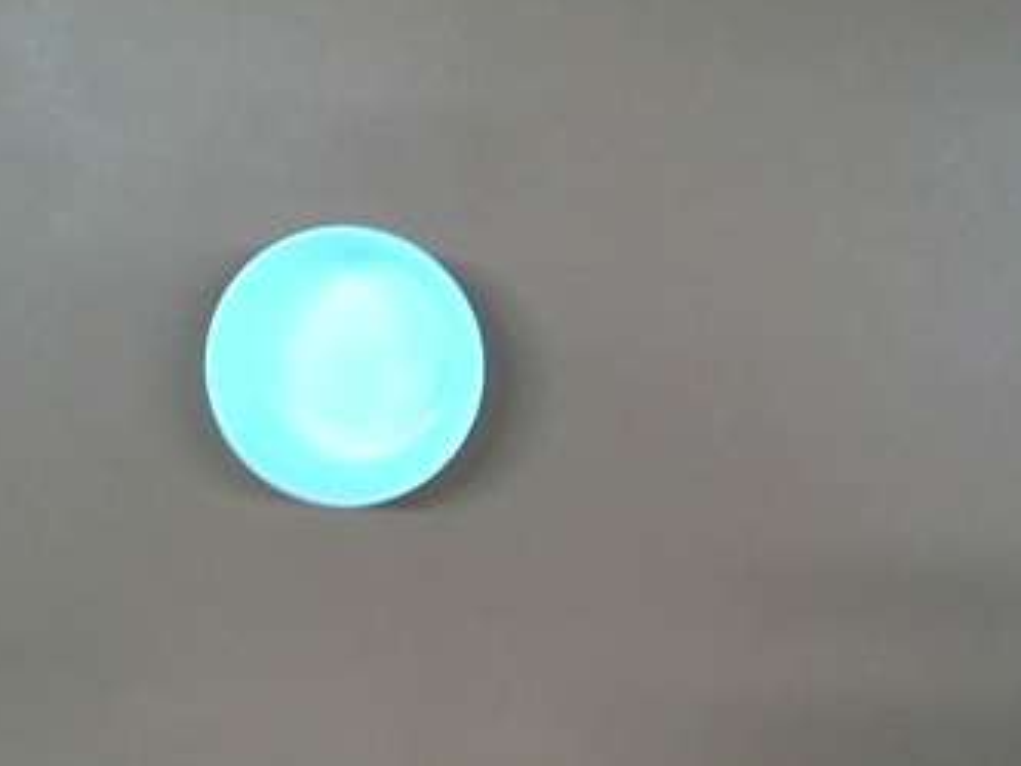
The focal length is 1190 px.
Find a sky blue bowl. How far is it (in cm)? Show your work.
Location: (342, 358)
Edges: (345, 226), (345, 506)
Apparent size = 506 - 226 = 280 px
Physical size ≈ 12.3 cm
Depth = focal length · physical size / apparent size = 1190 · 12.3 / 280 = 52.3 cm
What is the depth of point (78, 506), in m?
0.565
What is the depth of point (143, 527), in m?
0.566
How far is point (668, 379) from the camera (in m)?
0.555
